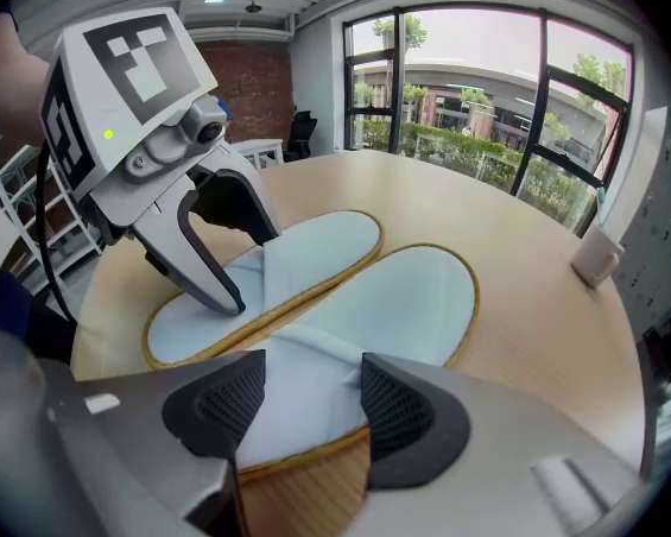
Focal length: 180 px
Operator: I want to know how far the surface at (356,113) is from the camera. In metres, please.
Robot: 2.219 metres.
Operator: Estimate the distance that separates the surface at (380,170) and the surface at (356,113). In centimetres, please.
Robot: 273.0 centimetres.
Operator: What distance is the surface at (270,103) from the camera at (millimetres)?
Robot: 2280 millimetres.
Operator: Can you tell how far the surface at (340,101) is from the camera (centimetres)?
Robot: 211.9 centimetres.
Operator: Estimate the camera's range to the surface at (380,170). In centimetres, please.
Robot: 45.5 centimetres.
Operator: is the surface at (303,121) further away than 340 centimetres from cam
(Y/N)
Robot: N.
